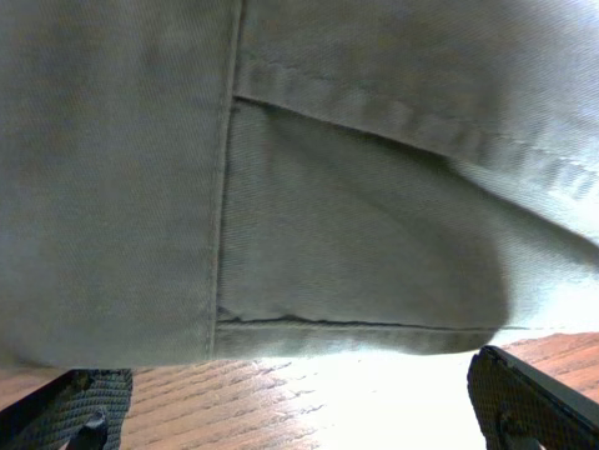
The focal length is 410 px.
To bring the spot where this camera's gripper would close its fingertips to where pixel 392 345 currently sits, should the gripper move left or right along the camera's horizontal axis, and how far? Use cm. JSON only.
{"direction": "right", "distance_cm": 2.3}

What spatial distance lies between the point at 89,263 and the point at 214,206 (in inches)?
1.05

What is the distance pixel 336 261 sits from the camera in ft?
0.291

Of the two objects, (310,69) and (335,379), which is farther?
(335,379)

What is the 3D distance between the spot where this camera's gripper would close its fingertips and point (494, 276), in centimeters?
5.1

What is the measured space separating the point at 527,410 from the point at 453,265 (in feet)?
0.107

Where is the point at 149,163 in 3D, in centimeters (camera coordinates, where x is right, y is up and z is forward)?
(-2.8, 1.2, 7.6)

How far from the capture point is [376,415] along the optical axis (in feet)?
0.380

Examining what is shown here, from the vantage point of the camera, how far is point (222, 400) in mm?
105

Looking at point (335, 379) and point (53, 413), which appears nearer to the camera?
point (53, 413)

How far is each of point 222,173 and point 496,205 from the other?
61 mm

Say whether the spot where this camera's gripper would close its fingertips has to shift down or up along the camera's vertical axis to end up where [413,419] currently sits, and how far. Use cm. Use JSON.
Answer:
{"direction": "down", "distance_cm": 2.3}

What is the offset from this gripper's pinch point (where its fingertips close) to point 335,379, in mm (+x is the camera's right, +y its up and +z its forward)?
(10, -7, 12)

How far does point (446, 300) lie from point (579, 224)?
0.122 ft

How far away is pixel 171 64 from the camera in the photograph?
2.85 inches

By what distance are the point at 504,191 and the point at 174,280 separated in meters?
0.075

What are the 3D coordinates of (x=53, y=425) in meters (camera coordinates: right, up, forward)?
(-0.041, -0.033, 0.067)

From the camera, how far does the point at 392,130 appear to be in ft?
0.274

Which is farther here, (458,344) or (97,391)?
(458,344)

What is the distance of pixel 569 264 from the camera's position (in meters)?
0.098

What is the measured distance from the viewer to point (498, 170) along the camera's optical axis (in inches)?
3.46

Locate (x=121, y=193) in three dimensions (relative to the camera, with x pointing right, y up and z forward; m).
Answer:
(-0.034, 0.006, 0.077)

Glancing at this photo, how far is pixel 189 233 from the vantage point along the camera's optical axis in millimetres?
81

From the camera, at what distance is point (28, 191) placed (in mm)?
75

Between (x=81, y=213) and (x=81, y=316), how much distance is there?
2.2 centimetres
